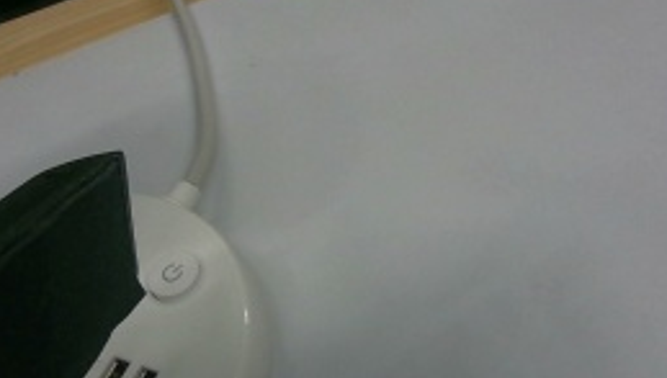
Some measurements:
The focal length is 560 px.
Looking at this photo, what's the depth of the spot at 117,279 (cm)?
8.6

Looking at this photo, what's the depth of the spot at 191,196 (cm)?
20.3

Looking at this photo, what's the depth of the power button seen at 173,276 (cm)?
16.6

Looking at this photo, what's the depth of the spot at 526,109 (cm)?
23.8

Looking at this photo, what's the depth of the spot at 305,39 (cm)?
28.7

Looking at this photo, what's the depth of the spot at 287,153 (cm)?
23.7

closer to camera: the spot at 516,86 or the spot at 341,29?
spot at 516,86

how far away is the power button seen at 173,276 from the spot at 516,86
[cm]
16.9

